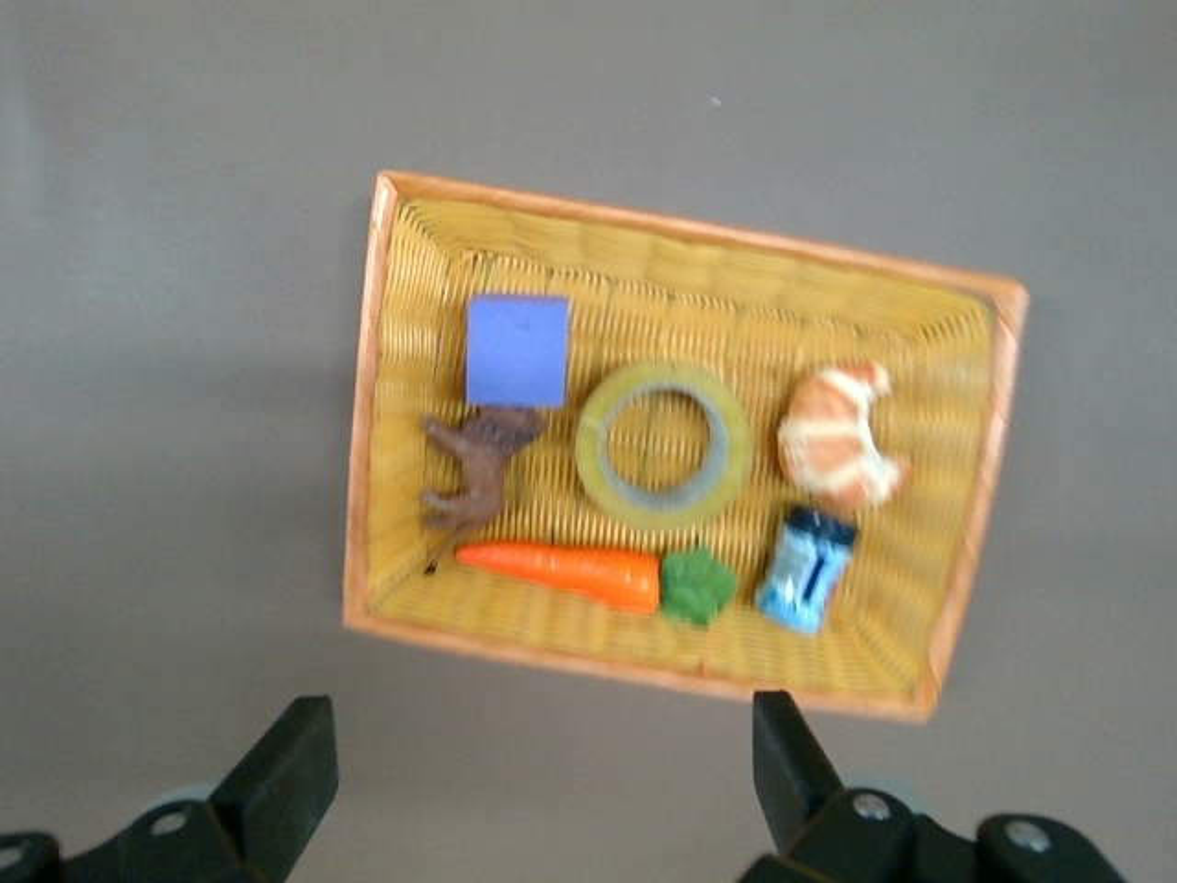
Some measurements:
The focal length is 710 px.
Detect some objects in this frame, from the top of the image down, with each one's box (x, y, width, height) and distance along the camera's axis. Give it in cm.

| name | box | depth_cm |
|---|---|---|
| yellow wicker basket | [344, 173, 682, 546] | 47.4 |
| blue cube | [465, 294, 105, 114] | 41.6 |
| yellow tape roll | [576, 362, 174, 166] | 46.4 |
| croissant | [778, 362, 132, 148] | 45.3 |
| brown toy animal | [423, 407, 121, 165] | 46.0 |
| blue bottle | [756, 506, 101, 129] | 46.2 |
| orange toy carrot | [454, 541, 206, 73] | 46.8 |

